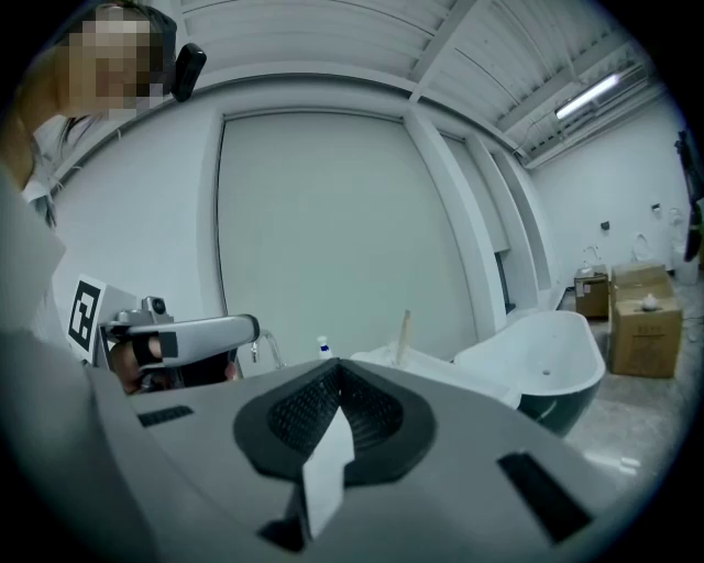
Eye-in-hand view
Pixel x=397, y=333 sits 85.1 centimetres from the camera.
Between pixel x=449, y=185 and pixel x=397, y=333, the distance is 110.5 centimetres.
From the look of it, pixel x=449, y=185 is 101.9 centimetres from the camera.
Weighing pixel x=460, y=144 against pixel x=311, y=320 for camera distance, the nearer is pixel x=311, y=320.
In this image, the depth of pixel x=473, y=357 is roughly 71.7 centimetres.
The z-distance from the camera to pixel x=295, y=356 is 69.5 centimetres.
Between pixel x=295, y=356 and pixel x=311, y=320, the distance is 18.4 centimetres.
From where the picture was taken, pixel x=355, y=147 is about 98.0 centimetres away.
